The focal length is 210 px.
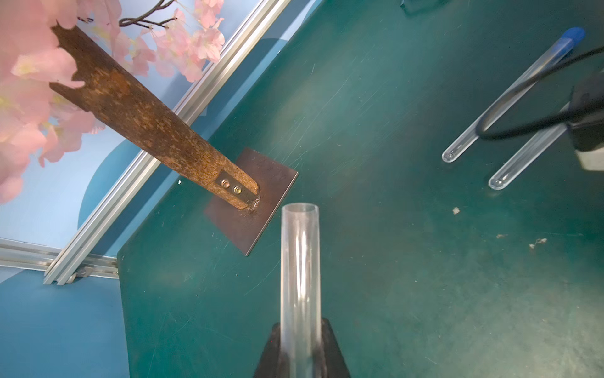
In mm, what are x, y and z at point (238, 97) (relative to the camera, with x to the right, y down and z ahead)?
(-128, -216, 452)

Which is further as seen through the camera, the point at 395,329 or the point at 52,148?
the point at 395,329

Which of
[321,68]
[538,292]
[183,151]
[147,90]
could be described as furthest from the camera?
[321,68]

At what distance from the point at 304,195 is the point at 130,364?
382 millimetres

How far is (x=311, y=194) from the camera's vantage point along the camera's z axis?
0.290 m

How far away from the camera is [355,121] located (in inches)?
11.70

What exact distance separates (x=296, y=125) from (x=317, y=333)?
1.049 ft

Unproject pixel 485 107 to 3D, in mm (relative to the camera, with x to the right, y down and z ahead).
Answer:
(201, -99, 227)

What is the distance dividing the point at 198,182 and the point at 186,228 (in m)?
0.158

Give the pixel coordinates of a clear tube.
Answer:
[300,268]

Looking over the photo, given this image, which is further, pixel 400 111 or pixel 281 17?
pixel 281 17

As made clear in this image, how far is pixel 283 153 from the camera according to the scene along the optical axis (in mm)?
341

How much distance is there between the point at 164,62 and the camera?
28.3 centimetres

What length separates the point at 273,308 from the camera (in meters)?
0.262

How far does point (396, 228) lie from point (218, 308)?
25.6cm

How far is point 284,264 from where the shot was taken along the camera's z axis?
0.079 meters

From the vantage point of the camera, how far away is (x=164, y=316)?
0.342m

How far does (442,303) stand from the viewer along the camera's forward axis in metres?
0.190
